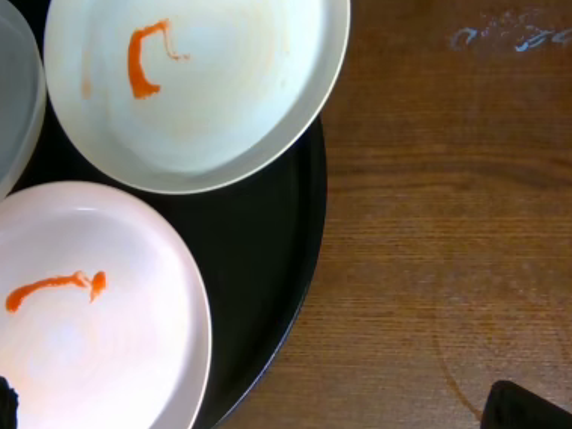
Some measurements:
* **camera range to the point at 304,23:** 28 cm
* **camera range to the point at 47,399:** 27 cm
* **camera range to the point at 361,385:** 27 cm
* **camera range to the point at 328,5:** 27 cm
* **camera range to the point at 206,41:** 29 cm
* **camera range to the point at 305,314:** 28 cm
